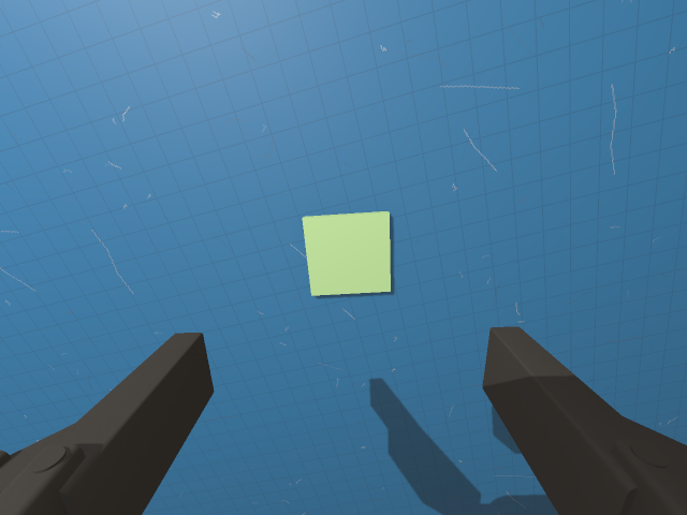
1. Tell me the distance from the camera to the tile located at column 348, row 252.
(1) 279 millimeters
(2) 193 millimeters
2
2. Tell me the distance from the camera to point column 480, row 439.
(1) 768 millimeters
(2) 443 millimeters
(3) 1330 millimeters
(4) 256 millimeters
4
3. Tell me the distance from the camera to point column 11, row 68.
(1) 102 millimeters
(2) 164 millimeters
2
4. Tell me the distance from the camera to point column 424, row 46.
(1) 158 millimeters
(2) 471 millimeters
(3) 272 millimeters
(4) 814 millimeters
1
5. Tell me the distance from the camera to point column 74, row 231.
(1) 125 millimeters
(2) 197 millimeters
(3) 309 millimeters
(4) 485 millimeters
2
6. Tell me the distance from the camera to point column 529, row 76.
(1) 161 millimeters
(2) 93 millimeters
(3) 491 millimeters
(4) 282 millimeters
1
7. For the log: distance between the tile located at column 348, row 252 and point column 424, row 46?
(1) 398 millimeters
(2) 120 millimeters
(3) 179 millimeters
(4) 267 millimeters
2
